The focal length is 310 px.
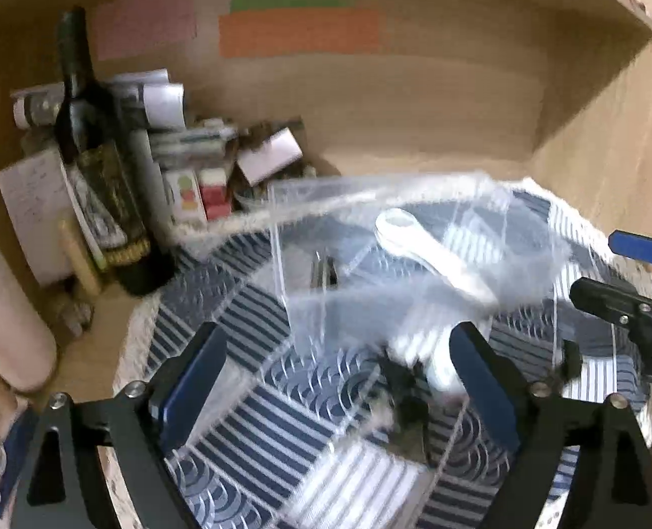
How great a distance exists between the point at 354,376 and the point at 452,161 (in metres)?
0.394

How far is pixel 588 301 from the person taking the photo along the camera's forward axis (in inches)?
4.69

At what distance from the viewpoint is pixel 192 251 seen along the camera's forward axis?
0.326 metres

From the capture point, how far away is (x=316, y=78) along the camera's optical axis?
34.9 centimetres

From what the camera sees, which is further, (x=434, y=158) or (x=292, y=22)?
(x=434, y=158)

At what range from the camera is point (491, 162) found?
46.8 centimetres

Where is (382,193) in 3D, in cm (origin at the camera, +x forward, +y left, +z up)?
(35.2, -6.7, 8.3)

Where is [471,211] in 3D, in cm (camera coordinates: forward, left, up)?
(36.7, -18.9, 6.8)

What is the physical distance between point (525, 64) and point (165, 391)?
58.6 centimetres

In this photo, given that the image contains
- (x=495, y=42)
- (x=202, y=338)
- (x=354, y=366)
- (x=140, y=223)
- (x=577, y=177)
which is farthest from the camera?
(x=577, y=177)

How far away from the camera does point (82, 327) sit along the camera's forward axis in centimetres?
24.8

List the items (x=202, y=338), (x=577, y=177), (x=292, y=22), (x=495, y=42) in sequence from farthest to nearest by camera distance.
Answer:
(x=577, y=177) → (x=495, y=42) → (x=292, y=22) → (x=202, y=338)

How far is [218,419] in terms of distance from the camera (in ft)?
0.620

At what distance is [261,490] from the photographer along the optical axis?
153mm

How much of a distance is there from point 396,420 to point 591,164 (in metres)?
0.462

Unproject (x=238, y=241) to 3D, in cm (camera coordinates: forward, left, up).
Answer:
(33.0, 9.7, 2.4)

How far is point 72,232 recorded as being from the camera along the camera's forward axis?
0.785ft

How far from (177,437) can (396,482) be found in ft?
0.505

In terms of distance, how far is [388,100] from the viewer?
1.248ft

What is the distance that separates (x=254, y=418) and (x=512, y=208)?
0.316m

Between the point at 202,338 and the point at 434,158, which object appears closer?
the point at 202,338

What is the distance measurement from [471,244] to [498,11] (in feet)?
1.202

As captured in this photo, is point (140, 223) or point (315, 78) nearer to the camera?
point (140, 223)
